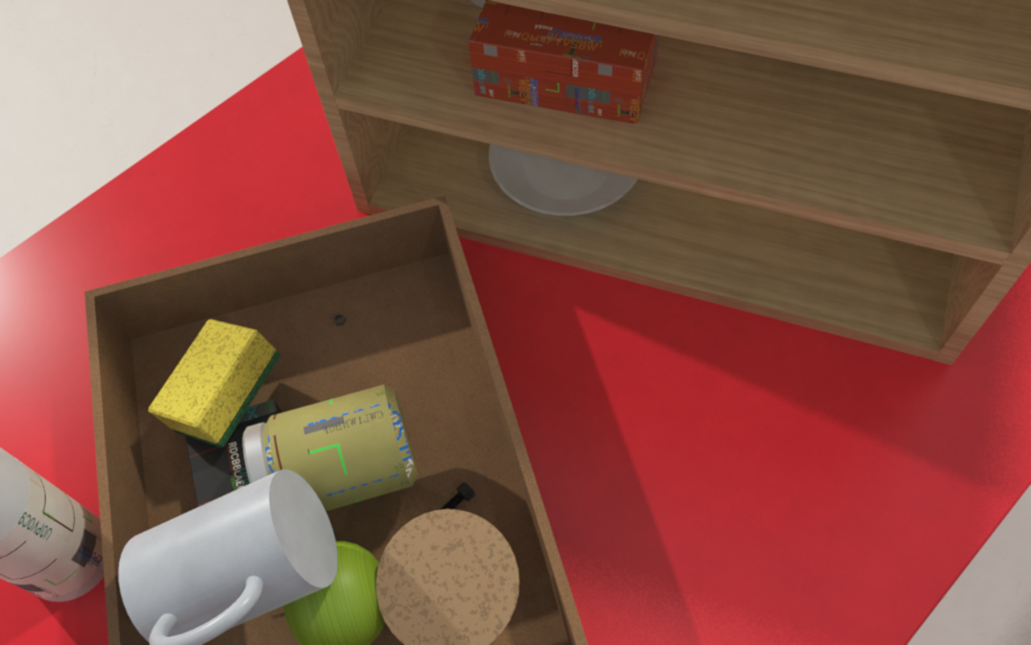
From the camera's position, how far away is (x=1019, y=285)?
2.615 feet

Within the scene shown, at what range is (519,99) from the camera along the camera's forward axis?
717 mm

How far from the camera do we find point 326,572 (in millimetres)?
605

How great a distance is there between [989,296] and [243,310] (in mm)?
597

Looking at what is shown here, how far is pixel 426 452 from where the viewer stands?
748 mm

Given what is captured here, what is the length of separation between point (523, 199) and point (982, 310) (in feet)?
1.234

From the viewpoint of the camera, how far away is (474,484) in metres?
0.733

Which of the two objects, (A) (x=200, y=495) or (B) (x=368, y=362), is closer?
(A) (x=200, y=495)

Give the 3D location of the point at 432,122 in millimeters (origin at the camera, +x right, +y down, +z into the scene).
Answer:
(-63, -153, 723)

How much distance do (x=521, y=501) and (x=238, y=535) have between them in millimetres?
231

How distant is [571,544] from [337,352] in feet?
0.839

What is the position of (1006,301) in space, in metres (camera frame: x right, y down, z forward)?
(0.412, -0.017, 0.790)

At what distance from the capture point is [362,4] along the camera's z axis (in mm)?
740

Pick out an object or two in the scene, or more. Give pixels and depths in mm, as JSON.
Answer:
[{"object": "sponge", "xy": [215, 382], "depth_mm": 703}, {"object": "jar", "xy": [337, 447], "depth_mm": 649}]

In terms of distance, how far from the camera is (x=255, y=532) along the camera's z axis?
56.8 centimetres

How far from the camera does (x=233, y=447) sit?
0.731 m

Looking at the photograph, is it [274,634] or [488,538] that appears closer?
[488,538]

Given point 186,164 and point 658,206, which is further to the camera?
point 186,164
